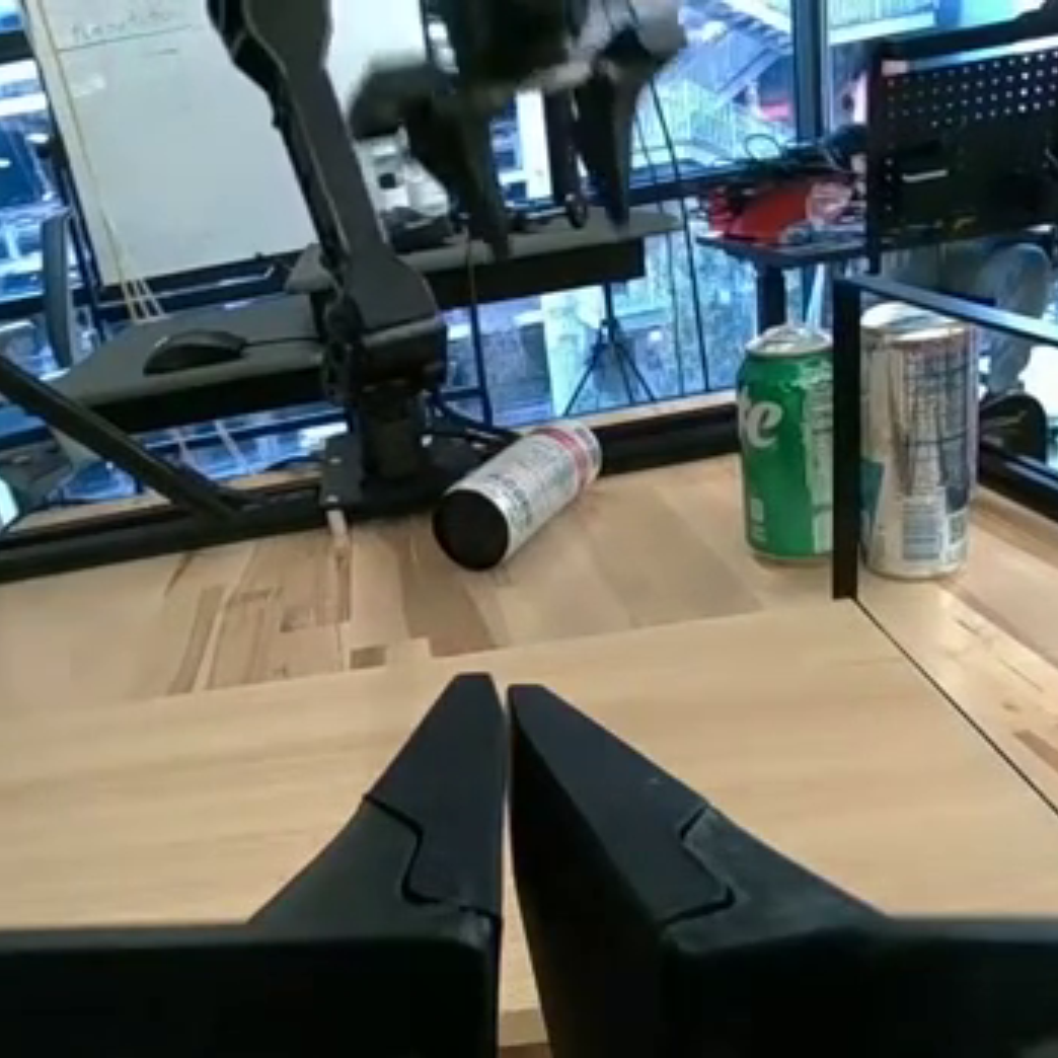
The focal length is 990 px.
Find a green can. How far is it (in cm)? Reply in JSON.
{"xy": [785, 384], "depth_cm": 52.2}
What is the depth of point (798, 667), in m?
0.39
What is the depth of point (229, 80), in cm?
314.9
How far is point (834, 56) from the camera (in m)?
3.26
